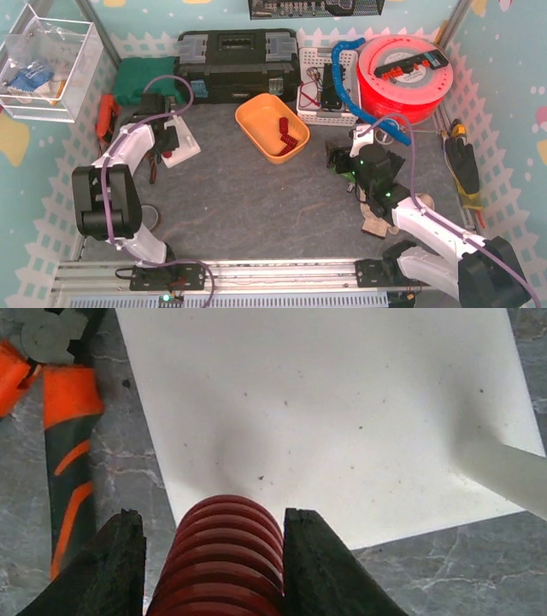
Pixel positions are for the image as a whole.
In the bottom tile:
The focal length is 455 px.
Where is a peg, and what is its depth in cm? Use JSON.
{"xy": [526, 477], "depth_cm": 10.9}
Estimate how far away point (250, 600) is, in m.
0.076
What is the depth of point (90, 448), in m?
0.173
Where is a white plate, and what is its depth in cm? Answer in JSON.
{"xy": [305, 322], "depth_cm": 14.9}
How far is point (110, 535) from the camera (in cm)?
8.0
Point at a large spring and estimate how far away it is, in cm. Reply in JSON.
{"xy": [218, 602], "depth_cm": 7.4}
